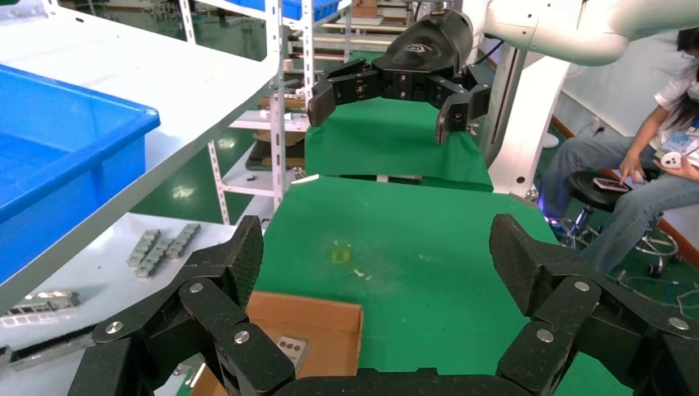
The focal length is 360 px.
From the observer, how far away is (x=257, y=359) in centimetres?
7.8

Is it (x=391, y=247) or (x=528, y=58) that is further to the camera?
(x=528, y=58)

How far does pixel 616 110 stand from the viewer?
8.772 ft

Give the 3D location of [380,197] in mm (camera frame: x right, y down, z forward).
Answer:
(71, -12, 852)

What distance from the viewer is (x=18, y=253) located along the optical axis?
241mm

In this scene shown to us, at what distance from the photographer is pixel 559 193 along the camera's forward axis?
1.99 m

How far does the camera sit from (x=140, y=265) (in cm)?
77.3

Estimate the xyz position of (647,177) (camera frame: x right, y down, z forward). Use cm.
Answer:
(150.1, -12.5, 179.4)

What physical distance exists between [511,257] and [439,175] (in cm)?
128.5

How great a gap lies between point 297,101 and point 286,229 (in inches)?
35.49

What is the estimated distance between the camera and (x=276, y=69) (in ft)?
2.20

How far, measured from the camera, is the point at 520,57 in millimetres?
1619

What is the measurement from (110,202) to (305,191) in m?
0.56

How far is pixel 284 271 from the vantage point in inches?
24.98

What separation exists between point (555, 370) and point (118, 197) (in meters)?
0.35

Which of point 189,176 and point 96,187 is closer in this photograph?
point 96,187

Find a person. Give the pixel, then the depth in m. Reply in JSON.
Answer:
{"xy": [659, 196], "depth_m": 1.491}

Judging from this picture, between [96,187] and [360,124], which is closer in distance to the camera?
[96,187]
